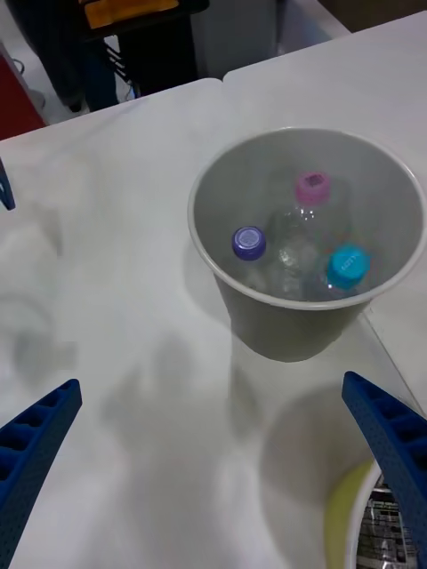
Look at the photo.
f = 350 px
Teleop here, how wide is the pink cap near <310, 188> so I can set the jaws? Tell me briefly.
Something like 0.030 m.
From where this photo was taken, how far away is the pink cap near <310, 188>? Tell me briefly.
It's roughly 0.323 m from the lens.
